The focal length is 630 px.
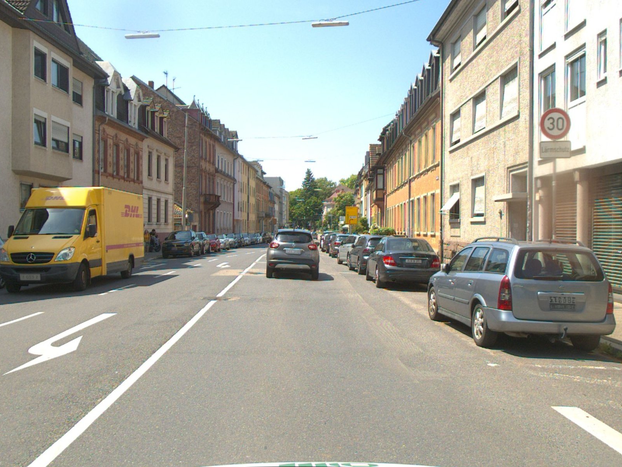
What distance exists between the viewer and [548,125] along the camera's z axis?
12.3m

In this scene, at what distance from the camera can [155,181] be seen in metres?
47.8

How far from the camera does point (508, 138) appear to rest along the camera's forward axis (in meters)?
20.0

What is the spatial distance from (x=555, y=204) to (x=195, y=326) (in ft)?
37.9

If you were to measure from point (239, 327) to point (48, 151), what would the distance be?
2151cm

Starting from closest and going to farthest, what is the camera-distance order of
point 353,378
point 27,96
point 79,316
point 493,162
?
1. point 353,378
2. point 79,316
3. point 493,162
4. point 27,96

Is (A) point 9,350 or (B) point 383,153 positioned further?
(B) point 383,153

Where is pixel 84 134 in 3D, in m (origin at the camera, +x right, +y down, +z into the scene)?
(-12.29, -5.14, 33.78)

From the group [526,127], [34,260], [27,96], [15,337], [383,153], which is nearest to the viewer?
[15,337]

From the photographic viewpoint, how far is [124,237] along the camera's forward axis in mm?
19630

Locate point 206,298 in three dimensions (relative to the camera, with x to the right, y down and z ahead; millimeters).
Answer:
(-2323, 1383, 13904)

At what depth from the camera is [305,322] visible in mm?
10533

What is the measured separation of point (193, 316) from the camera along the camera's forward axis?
11.0m

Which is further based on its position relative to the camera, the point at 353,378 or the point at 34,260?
the point at 34,260

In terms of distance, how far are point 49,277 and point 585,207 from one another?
1296 cm

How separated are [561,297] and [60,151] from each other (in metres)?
26.3

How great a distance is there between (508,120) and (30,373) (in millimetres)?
16858

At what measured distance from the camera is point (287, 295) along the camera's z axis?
1465cm

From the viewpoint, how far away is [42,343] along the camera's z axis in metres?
8.46

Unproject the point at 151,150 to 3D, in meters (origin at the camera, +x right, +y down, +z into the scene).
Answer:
(-11.93, -5.96, 46.74)

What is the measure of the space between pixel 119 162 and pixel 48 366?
33789mm

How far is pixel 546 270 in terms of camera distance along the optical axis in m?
8.77

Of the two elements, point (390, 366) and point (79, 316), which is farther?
point (79, 316)
